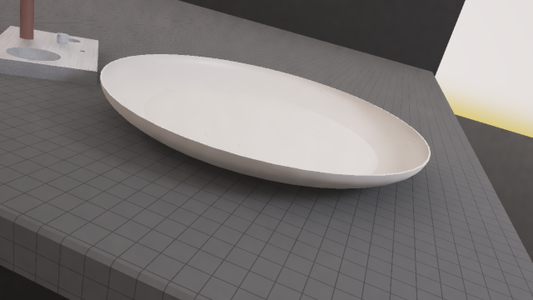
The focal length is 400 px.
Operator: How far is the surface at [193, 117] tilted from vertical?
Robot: 90 deg
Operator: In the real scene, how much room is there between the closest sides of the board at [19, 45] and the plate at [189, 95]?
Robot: 2.3 cm
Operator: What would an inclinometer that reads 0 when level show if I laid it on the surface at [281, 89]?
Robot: 29 deg
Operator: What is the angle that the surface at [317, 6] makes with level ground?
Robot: 90 deg
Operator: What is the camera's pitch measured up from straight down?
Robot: 69 deg
